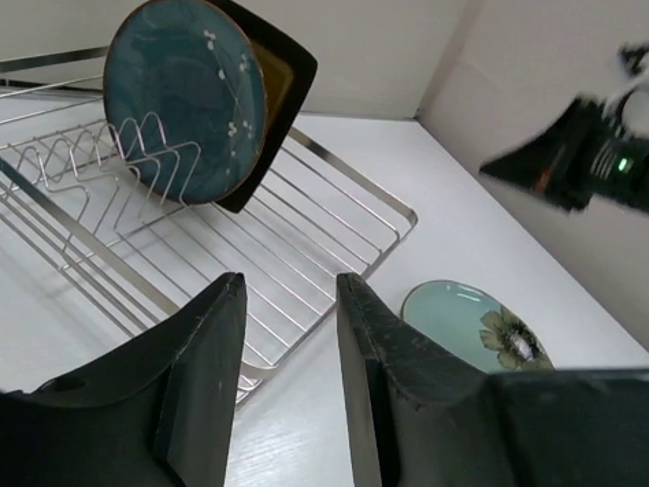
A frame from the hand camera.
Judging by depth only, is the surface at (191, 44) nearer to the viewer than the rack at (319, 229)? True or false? true
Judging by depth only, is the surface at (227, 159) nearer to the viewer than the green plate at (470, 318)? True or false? true
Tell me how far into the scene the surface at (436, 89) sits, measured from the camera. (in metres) approximately 1.087 metres
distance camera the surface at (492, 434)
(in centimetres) approximately 3.7 centimetres
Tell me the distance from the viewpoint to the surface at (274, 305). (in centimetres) approximately 56.1 centimetres
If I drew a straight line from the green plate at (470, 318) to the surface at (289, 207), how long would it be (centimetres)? approximately 26.5 centimetres
